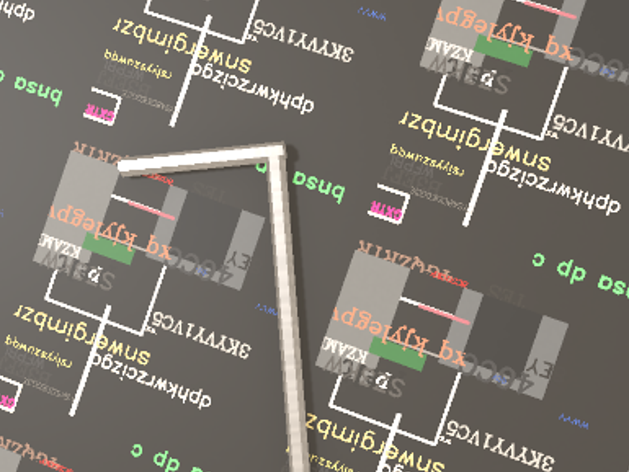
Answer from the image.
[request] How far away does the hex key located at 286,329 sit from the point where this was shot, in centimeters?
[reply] The camera is 13.3cm from the hex key located at 286,329.
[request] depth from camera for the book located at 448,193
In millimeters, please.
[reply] Looks like 133mm.
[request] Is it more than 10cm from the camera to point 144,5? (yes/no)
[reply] Yes.
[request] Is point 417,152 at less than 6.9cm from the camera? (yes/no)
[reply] No.
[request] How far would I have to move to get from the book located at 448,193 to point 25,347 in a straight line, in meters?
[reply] Close to 0.074m.
